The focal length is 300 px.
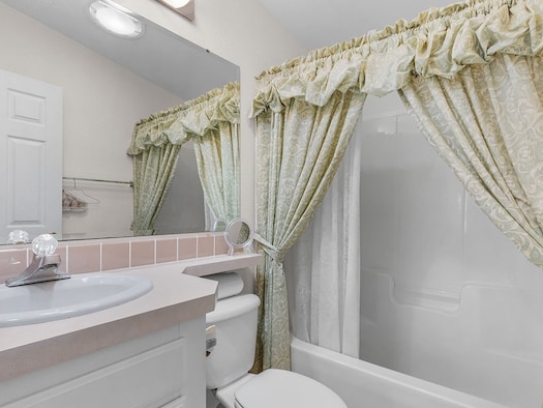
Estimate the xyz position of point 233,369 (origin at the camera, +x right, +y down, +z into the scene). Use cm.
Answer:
(-17, 72, 130)

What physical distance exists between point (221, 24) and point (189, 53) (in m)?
0.31

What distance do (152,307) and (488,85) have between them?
1.35m

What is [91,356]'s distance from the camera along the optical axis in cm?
58

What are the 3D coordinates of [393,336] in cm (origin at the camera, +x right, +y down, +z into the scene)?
(82, 89, 204)

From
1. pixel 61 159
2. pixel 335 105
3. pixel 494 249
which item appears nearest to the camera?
pixel 61 159

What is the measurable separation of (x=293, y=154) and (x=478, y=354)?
5.26 feet

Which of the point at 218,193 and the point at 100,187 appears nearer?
the point at 100,187

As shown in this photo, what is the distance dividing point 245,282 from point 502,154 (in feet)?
4.30

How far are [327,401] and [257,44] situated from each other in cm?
186

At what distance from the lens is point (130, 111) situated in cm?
124

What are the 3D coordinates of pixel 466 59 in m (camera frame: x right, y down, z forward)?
(0.70, -0.52, 1.11)

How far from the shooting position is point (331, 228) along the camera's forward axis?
1626 millimetres

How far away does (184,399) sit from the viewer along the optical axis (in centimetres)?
74

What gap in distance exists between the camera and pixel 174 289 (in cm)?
84

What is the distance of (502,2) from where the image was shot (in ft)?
3.60

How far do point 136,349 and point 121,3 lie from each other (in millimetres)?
1295

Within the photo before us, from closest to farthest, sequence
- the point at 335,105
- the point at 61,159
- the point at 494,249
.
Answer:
the point at 61,159 < the point at 335,105 < the point at 494,249

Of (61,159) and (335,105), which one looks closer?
(61,159)

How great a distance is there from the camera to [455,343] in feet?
6.09

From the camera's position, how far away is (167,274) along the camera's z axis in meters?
1.06

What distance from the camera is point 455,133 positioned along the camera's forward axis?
1.18 meters

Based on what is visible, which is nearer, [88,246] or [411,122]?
[88,246]
